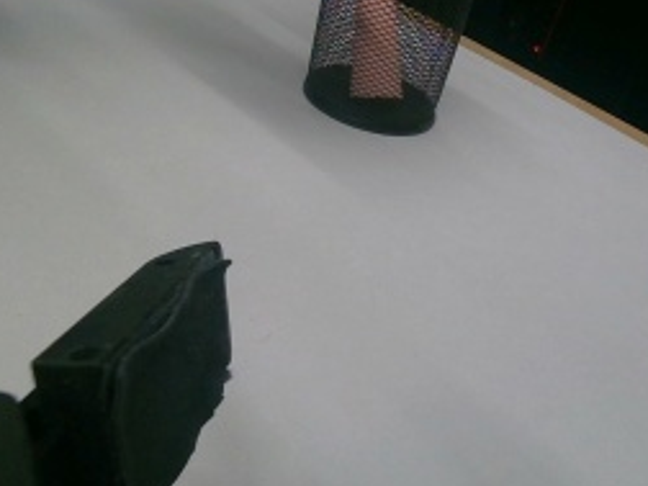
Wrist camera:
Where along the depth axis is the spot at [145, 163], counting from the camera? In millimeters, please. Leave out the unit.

248

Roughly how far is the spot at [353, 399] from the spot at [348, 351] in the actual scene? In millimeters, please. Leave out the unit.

20

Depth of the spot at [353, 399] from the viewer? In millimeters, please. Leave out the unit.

170

